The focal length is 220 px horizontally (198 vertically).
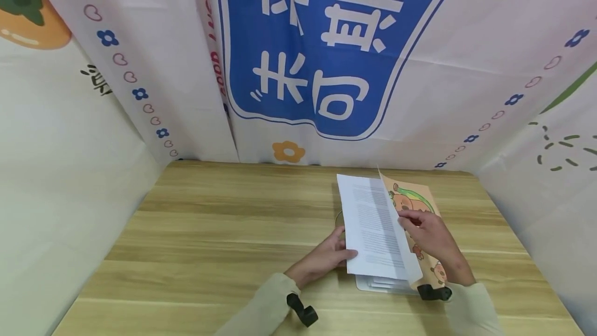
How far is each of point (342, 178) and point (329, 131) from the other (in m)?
0.150

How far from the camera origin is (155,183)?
2.172 ft

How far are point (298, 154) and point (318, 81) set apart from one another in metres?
0.286

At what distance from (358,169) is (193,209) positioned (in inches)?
20.09

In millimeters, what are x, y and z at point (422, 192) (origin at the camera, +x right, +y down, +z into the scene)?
(347, 78, 663)

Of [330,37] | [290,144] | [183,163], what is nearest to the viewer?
[330,37]

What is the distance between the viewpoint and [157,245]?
523 millimetres

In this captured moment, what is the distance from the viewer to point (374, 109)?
20.95 inches

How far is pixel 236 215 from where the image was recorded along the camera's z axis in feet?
1.935

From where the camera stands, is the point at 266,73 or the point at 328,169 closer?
the point at 266,73

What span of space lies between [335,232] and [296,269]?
0.123 meters

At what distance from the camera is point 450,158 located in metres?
0.694

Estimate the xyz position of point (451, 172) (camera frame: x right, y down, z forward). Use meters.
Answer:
(0.483, 0.016, 0.746)

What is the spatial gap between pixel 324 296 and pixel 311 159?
423mm

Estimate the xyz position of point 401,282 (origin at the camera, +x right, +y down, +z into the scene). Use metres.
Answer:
(0.200, 0.262, 0.465)

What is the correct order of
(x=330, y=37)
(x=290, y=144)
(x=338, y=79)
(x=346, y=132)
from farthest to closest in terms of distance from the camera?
(x=290, y=144) > (x=346, y=132) > (x=338, y=79) > (x=330, y=37)

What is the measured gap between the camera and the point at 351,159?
0.701 metres

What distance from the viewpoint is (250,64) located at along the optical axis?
501 millimetres

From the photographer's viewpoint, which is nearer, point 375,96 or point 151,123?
point 375,96

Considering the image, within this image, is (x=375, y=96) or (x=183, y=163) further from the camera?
(x=183, y=163)

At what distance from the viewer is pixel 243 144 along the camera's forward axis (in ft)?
2.223

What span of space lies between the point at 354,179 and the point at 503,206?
0.427 metres

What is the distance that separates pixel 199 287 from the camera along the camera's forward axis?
454mm
